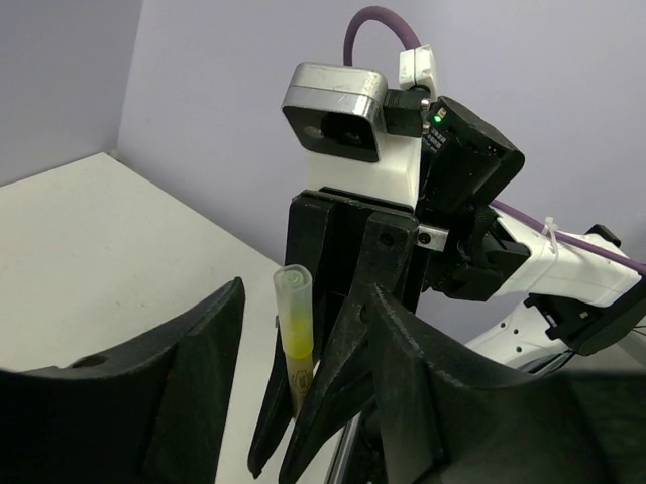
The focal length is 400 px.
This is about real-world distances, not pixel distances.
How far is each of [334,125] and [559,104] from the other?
1.889 feet

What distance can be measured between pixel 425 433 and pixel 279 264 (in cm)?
78.9

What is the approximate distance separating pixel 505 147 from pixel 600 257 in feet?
0.758

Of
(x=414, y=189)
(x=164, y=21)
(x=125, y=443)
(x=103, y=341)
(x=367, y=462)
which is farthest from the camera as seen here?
(x=164, y=21)

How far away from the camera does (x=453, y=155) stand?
231 millimetres

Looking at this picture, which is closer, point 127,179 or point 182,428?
point 182,428

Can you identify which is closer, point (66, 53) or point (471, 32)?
point (471, 32)

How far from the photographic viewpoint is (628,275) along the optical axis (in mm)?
382

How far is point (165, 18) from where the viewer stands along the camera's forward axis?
0.718 metres

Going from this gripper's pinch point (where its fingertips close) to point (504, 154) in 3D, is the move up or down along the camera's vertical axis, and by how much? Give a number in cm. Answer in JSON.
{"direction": "up", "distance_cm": 7.0}

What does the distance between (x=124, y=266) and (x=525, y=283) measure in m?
0.602

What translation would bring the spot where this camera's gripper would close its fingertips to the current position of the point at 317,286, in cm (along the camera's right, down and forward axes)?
(0.4, 0.3, 4.2)

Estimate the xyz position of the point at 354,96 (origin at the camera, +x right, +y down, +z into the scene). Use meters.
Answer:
(0.013, -0.060, 0.160)

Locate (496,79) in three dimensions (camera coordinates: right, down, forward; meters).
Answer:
(0.269, -0.256, 0.604)

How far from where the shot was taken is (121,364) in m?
0.072

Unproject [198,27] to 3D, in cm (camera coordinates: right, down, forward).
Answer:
(-22.3, -39.2, 70.7)

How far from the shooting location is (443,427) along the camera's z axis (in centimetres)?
5.7

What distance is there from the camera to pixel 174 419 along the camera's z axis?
0.253 ft

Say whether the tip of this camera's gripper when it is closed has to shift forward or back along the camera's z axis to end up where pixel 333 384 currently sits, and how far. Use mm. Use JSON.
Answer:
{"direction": "forward", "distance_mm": 20}

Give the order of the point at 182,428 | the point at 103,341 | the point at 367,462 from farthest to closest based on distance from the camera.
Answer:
the point at 367,462, the point at 103,341, the point at 182,428

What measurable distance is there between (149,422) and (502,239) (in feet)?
0.999

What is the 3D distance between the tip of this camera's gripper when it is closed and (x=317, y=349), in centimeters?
6.5

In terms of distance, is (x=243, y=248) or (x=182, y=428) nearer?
(x=182, y=428)

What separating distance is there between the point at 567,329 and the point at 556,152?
0.316 metres

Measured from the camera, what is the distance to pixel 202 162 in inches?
32.90

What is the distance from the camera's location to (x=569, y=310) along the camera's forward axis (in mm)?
446

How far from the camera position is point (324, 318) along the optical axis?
0.208 meters
